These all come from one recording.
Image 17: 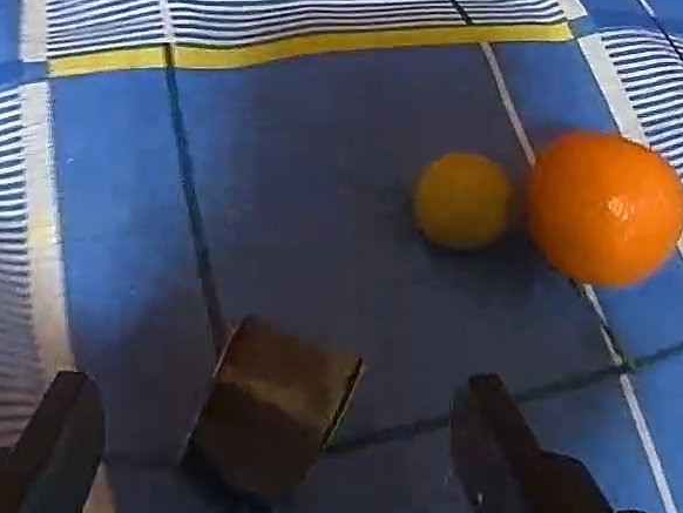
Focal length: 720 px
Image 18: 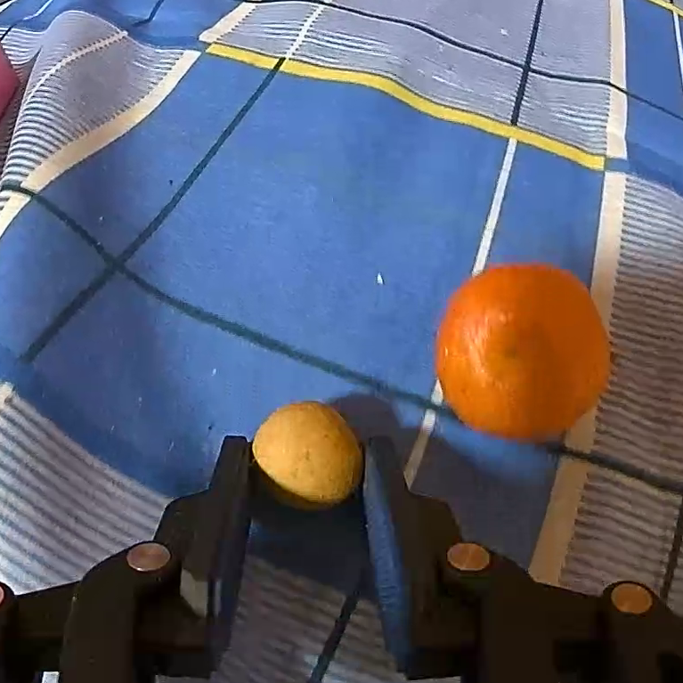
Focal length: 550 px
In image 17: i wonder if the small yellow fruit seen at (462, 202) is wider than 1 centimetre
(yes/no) yes
